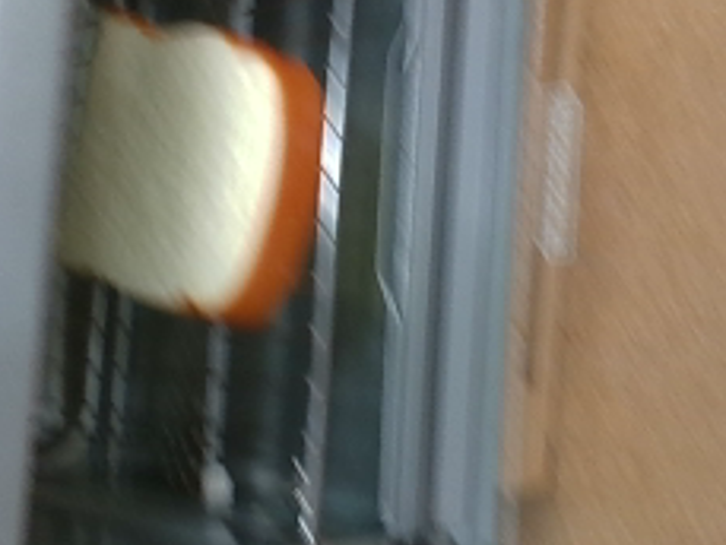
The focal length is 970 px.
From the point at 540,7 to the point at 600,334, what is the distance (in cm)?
13.1

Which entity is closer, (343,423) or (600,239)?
(343,423)

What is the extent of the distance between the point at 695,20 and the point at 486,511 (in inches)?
8.03

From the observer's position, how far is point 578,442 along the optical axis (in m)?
0.398

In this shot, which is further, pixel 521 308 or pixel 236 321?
pixel 521 308

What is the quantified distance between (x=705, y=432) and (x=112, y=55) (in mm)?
266

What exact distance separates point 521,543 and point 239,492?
122 millimetres

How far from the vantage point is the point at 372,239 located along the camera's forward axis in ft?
1.173

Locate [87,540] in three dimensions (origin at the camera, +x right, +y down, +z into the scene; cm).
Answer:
(-9.0, 8.8, 31.6)

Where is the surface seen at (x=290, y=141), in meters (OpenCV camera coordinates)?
(-0.024, -0.043, 0.312)

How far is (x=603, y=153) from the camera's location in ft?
1.320

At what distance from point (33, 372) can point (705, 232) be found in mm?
247

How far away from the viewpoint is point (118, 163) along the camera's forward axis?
1.199 feet

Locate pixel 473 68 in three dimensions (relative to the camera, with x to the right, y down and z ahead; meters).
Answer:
(0.041, -0.076, 0.364)

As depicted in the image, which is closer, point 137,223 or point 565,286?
point 137,223

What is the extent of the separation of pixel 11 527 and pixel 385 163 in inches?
7.12

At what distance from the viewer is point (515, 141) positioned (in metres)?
0.358

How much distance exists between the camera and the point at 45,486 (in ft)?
1.382

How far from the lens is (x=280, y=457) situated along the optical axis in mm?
411

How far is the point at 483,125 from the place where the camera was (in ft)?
1.183

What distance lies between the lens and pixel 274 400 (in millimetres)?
416
